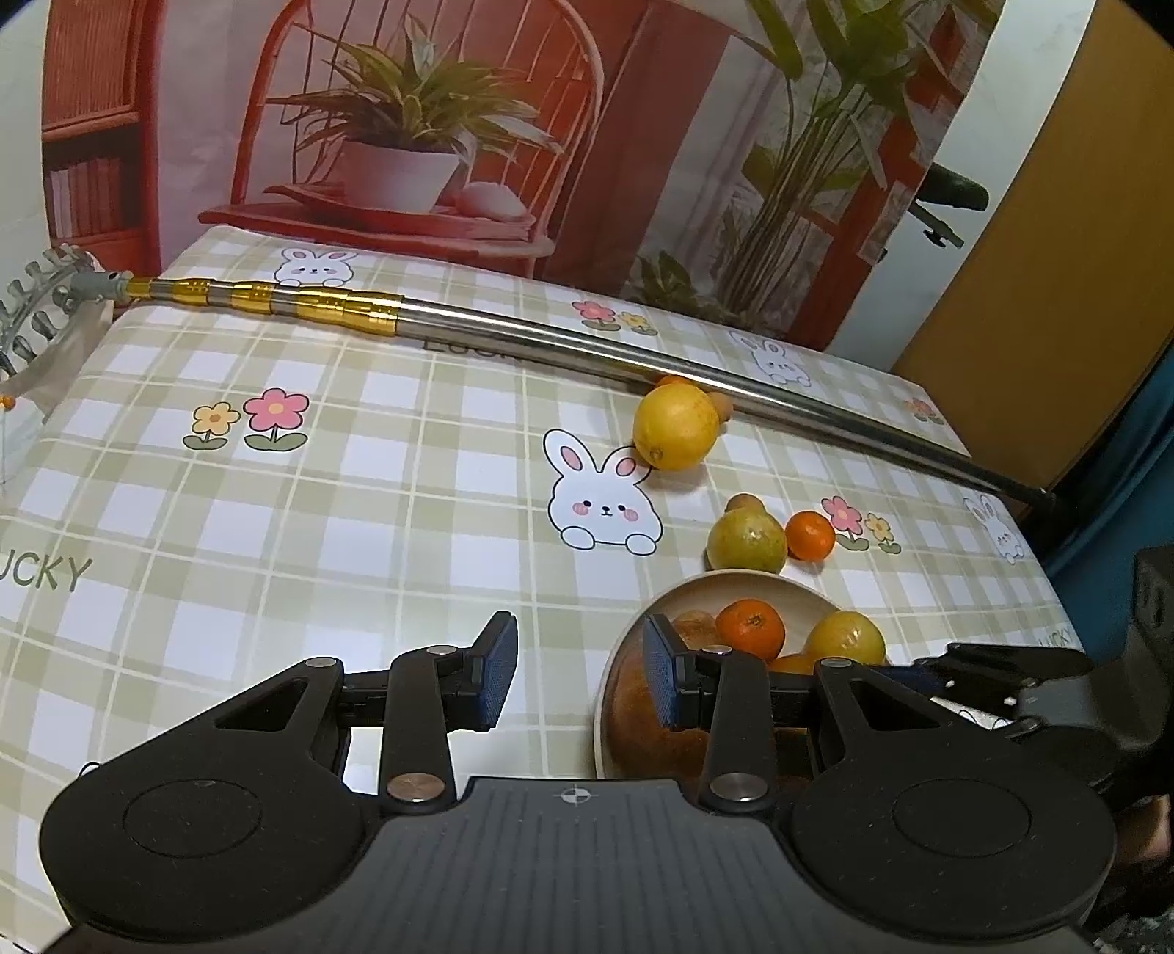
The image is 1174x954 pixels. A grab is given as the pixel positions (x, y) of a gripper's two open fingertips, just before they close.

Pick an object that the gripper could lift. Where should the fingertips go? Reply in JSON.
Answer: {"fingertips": [[620, 409], [719, 467]]}

